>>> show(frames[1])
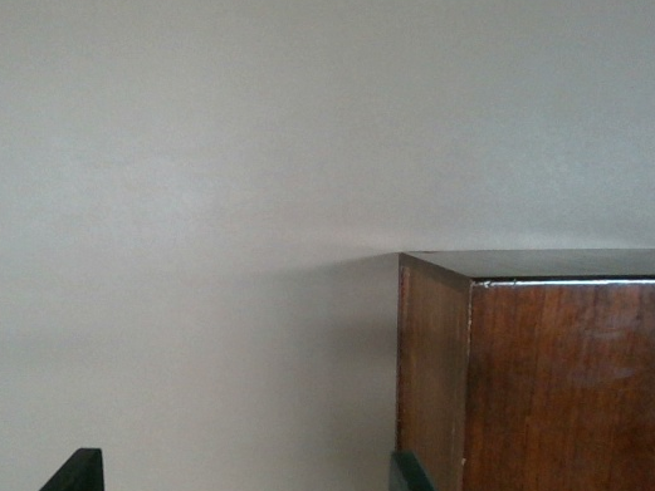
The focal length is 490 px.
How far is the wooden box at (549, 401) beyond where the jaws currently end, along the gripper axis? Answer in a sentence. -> The forward offset of the wooden box at (549, 401) from the gripper's fingertips along the gripper's pointing direction is 126 mm.
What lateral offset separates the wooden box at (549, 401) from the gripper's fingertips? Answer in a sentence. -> Relative to the jaws, the side-to-side position of the wooden box at (549, 401) is 174 mm right.
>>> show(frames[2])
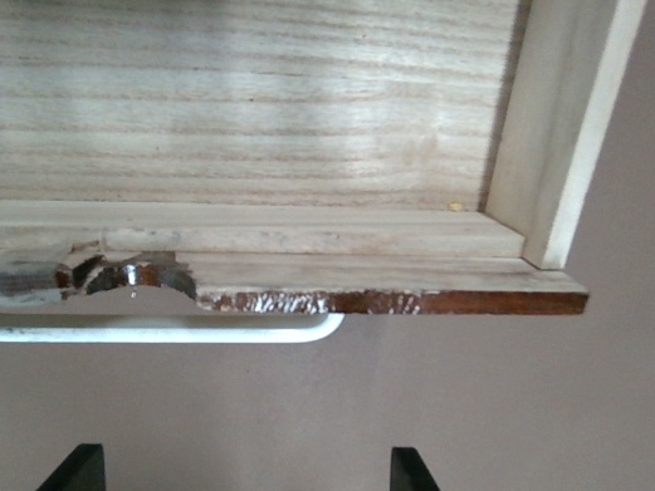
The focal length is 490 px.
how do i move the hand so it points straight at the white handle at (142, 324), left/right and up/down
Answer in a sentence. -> Relative to where the gripper currently aims, the white handle at (142, 324) lies 48 mm left and 44 mm up.
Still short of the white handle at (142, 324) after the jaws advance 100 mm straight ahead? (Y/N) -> N
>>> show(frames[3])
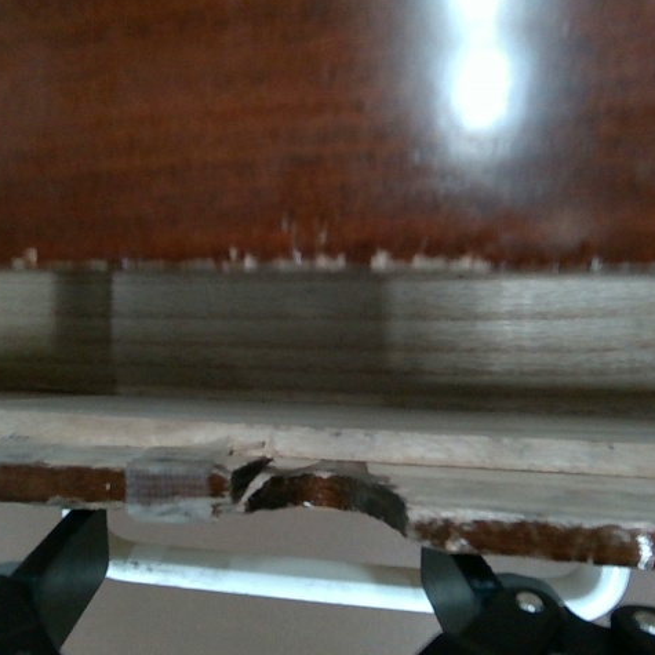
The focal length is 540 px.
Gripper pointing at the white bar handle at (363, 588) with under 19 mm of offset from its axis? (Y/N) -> N
